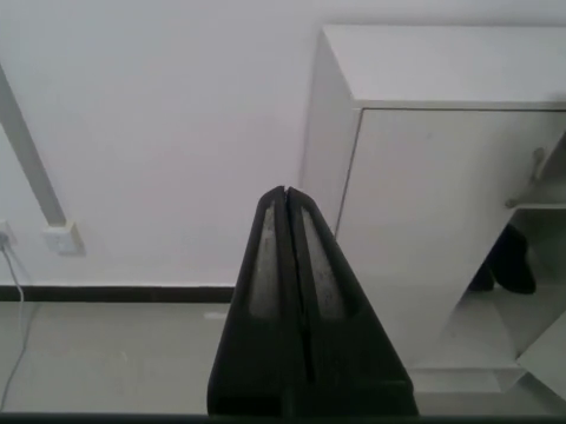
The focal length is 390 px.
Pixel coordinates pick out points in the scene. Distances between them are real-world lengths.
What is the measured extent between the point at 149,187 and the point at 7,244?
453mm

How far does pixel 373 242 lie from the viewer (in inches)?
24.86

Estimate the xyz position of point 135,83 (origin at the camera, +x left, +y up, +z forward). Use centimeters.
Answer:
(29.3, 25.5, 73.3)

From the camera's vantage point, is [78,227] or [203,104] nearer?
[203,104]

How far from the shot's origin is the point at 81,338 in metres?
1.062

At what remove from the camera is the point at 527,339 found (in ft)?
3.136

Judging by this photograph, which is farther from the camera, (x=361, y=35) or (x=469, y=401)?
(x=469, y=401)

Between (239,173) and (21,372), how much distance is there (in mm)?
821

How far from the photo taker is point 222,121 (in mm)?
807

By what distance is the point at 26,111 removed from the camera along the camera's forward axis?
745 millimetres

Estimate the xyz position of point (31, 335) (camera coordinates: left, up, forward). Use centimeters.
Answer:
(74.0, -36.2, 105.0)

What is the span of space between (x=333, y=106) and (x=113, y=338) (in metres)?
0.921

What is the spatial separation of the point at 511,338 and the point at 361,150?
808 millimetres

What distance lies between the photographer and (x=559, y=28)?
0.751 meters

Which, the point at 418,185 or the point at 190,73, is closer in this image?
the point at 418,185

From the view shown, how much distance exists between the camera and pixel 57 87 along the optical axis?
721 mm

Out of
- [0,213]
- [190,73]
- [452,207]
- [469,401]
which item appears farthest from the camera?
[469,401]

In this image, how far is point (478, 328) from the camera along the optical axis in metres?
1.062

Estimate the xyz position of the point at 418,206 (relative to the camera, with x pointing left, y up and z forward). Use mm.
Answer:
(-202, 8, 590)

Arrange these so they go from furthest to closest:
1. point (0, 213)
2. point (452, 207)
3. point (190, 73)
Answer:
1. point (0, 213)
2. point (190, 73)
3. point (452, 207)

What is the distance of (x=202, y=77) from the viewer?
742 millimetres

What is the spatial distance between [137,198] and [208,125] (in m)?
0.270

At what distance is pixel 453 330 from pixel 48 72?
1139 millimetres
